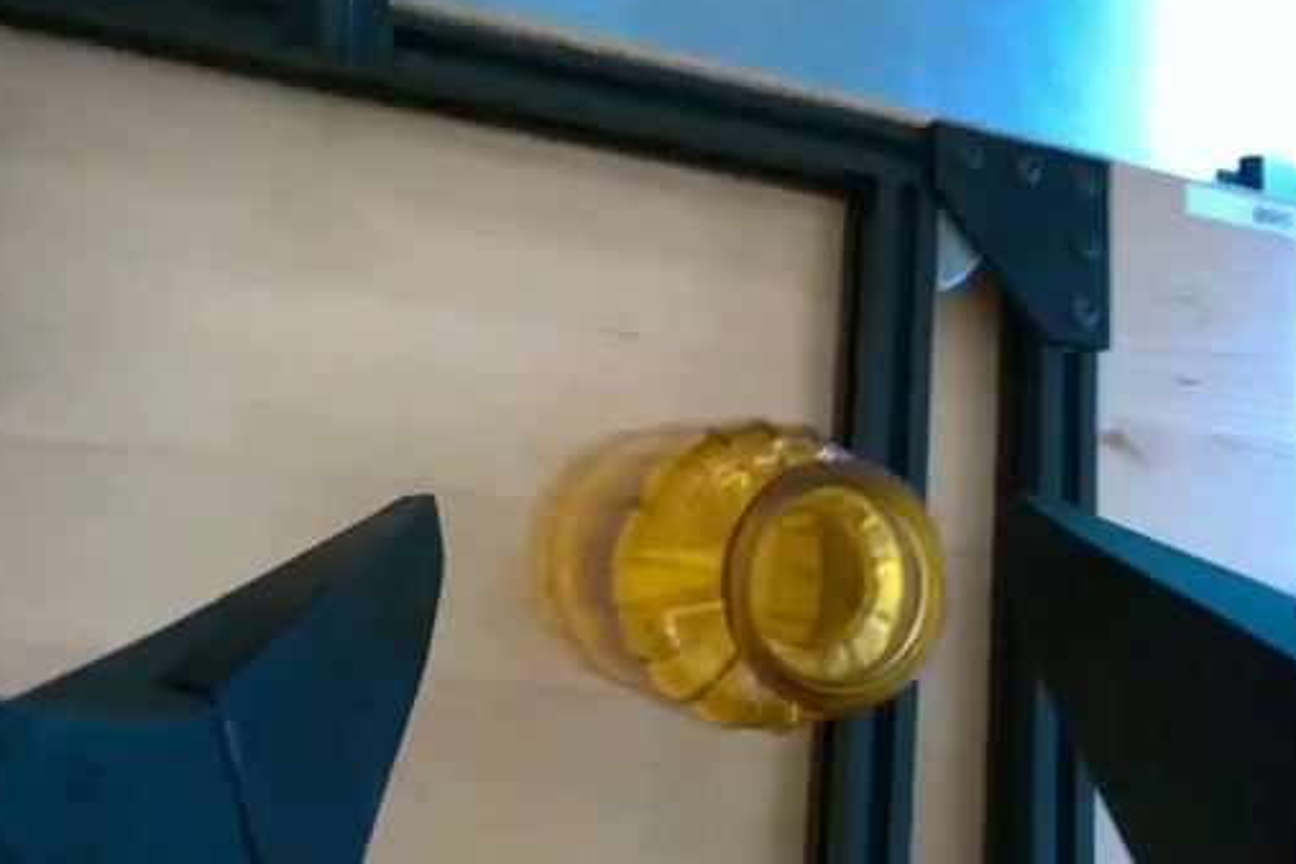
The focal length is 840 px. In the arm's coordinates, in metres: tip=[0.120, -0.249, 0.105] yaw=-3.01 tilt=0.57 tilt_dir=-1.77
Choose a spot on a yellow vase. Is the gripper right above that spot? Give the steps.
Yellow vase: at (755, 571)
Going straight down, the gripper lands at: (675, 548)
Gap right in the image ≈ 0.011 m
Gap up in the image ≈ -0.003 m
Image right, in the arm's axes = (cos(yaw), sin(yaw)) = (cos(-3.01), sin(-3.01)) = (-0.991, -0.131)
Image up, in the arm's axes = (-sin(yaw), cos(yaw)) = (0.131, -0.991)
Move = gap right × image right + gap up × image up = 0.011 × (-0.991, -0.131) + (-0.003) × (0.131, -0.991) = (-0.011, 0.002) m
Goal = tip + move = (0.120, -0.249) + (-0.011, 0.002) = (0.109, -0.247) m
Distance to move = √((-0.011)² + 0.002²) = 0.011 m
Lined up (within 0.02 m)? 0.011 < 0.02, so yes
